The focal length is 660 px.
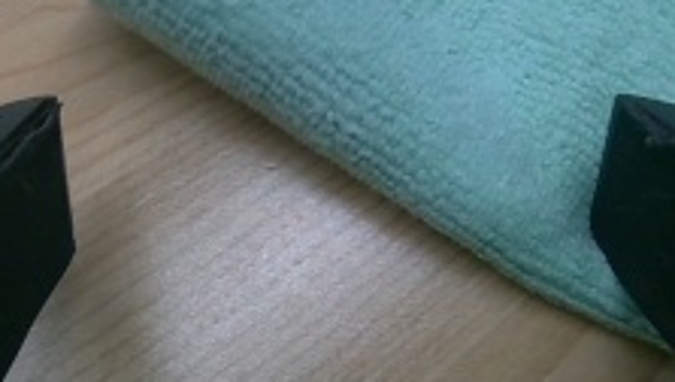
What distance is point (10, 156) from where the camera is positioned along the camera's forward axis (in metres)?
0.077

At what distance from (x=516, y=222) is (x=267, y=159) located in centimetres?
4.2

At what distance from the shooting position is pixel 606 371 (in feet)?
0.329

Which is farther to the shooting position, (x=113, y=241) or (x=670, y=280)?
(x=113, y=241)

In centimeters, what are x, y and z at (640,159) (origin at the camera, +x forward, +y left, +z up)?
(8.3, -3.7, 0.4)

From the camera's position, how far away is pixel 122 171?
0.360ft

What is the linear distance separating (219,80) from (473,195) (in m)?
0.046

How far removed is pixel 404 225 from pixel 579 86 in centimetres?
3.4

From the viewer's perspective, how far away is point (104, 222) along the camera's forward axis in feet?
0.350

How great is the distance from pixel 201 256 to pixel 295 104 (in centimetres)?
2.9

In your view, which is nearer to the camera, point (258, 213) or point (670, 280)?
point (670, 280)

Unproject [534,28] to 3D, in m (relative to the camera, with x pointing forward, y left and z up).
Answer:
(0.100, -0.030, 0.025)

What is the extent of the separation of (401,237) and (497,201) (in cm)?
2.0

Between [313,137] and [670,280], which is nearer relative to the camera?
[670,280]

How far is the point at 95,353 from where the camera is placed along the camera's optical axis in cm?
9.9

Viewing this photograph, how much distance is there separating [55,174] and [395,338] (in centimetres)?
5.5

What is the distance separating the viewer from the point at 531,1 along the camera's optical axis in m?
0.102

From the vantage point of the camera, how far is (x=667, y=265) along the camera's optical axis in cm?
8.0

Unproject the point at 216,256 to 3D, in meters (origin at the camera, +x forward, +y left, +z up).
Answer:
(0.105, 0.019, -0.010)

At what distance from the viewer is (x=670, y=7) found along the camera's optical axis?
106 mm

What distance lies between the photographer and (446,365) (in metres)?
0.100
